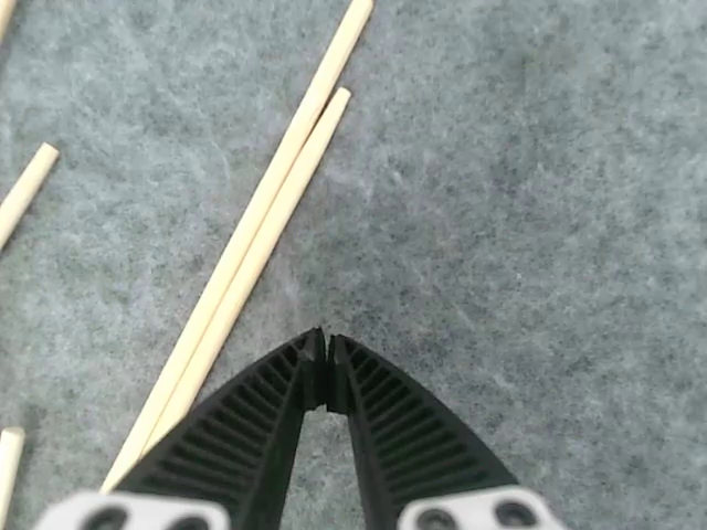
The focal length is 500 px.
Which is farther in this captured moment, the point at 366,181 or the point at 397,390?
the point at 366,181

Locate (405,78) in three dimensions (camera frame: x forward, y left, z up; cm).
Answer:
(13.6, -1.6, 4.9)

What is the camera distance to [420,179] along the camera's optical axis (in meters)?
0.135

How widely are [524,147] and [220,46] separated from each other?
87mm

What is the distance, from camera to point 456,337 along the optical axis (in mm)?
134

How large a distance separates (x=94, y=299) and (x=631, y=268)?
14.6cm

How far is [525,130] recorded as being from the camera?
134mm

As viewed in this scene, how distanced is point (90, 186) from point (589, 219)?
0.137m

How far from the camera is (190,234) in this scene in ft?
0.459

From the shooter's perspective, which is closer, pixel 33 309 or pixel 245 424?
pixel 245 424

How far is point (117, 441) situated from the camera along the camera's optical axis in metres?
0.141

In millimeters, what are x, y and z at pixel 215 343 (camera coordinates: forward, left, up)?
(137, 36, -23)

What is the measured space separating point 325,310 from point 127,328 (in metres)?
0.056

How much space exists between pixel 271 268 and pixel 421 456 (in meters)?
0.069

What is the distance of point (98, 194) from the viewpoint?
0.465ft

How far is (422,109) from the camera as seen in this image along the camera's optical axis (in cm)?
13.6

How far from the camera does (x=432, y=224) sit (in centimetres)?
13.5

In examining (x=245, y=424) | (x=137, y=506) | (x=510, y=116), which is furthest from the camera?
(x=510, y=116)

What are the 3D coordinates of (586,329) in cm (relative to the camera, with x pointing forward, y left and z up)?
(13.2, -6.2, -1.8)

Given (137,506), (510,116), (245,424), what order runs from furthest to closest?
(510,116)
(245,424)
(137,506)

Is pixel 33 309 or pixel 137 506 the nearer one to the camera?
pixel 137 506

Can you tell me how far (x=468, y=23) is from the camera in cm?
13.5

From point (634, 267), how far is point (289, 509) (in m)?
0.111
